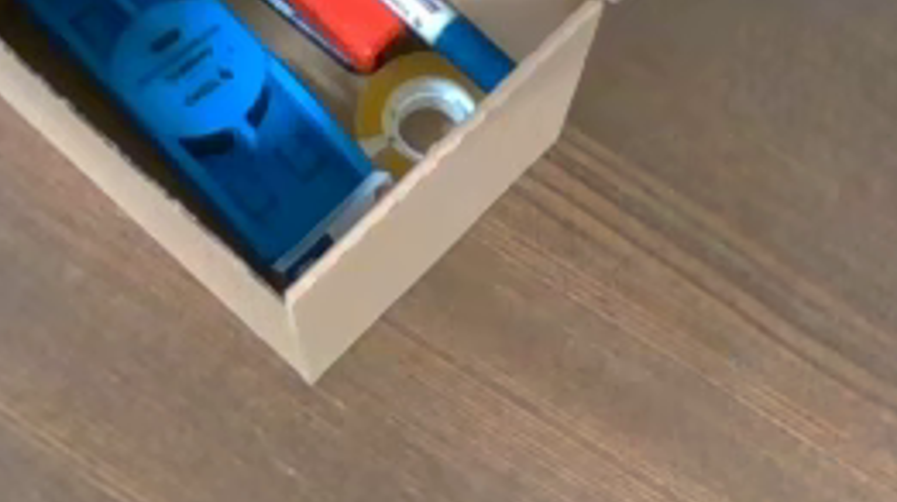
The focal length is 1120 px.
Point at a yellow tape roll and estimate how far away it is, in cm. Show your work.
Position in the image: (421, 87)
Edges: (364, 145), (453, 69)
Span in pixels = sqrt((453 - 364)^2 + (145 - 69)^2) = 117 px
True span: about 4.3 cm
Depth = focal length * true span / span in pixels = 1120 * 4.3 / 117 = 41.2 cm
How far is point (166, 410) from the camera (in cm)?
39.0
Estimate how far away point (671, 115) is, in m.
0.439
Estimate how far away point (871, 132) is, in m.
0.445
